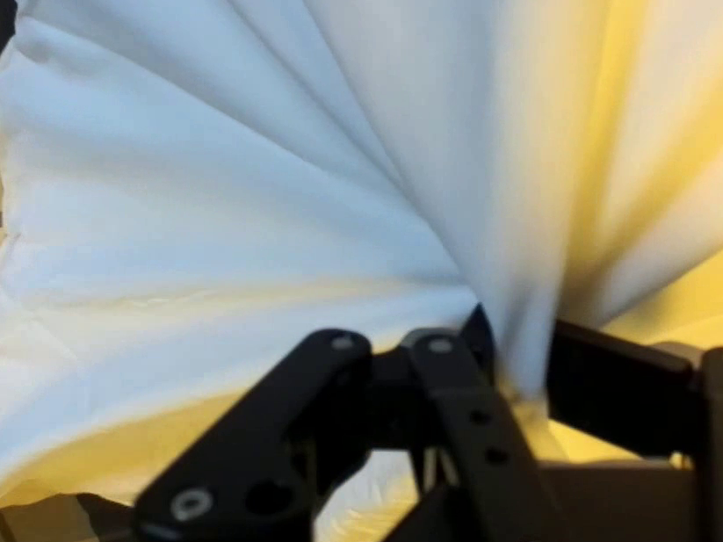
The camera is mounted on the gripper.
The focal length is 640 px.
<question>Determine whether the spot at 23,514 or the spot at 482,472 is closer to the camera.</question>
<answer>The spot at 482,472</answer>
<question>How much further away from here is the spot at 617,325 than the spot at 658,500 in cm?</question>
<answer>4.3 cm</answer>
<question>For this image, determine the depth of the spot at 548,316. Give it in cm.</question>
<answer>12.6 cm</answer>
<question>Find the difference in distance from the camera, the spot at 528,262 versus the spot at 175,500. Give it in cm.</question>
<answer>3.4 cm</answer>
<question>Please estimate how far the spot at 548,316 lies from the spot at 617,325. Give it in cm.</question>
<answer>1.7 cm</answer>
